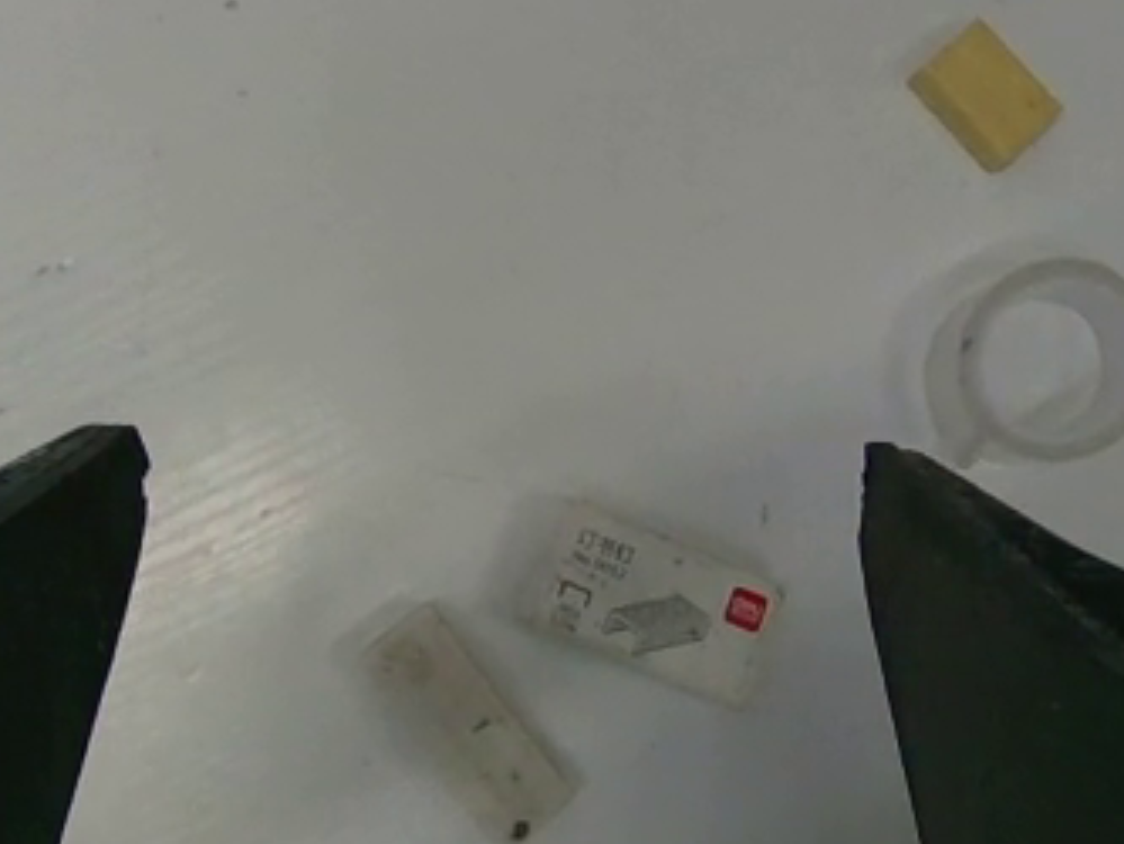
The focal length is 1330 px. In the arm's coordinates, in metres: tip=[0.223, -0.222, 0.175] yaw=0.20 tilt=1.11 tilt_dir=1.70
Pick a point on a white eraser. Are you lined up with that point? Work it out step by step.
White eraser: at (626, 592)
Going straight down, the gripper lands at: (424, 542)
Error right in the image ≈ 0.045 m
Error up in the image ≈ -0.011 m
Image right, in the arm's axes = (cos(yaw), sin(yaw)) = (cos(0.20), sin(0.20)) = (0.980, 0.199)
Image up, in the arm's axes = (-sin(yaw), cos(yaw)) = (-0.199, 0.980)
Move = error right × image right + error up × image up = 0.045 × (0.980, 0.199) + (-0.011) × (-0.199, 0.980) = (0.046, -0.002) m
Goal = tip + move = (0.223, -0.222) + (0.046, -0.002) = (0.269, -0.224) m
Length of the move = √(0.046² + (-0.002)²) = 0.046 m
Lined up (within 0.02 m)? 0.046 ≥ 0.02, so no
